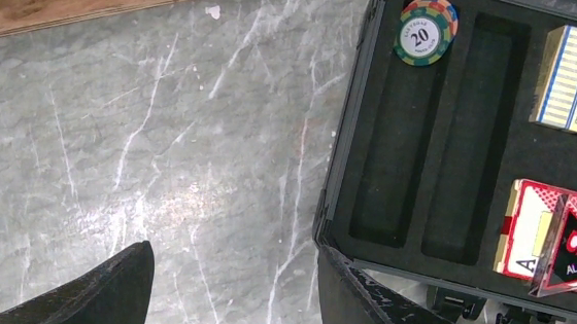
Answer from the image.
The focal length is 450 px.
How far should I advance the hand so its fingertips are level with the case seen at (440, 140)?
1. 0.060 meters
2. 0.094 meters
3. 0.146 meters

3

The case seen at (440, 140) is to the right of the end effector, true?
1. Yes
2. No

1

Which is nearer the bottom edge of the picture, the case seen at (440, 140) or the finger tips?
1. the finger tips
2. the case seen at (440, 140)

1

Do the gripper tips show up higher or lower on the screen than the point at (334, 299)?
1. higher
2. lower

1

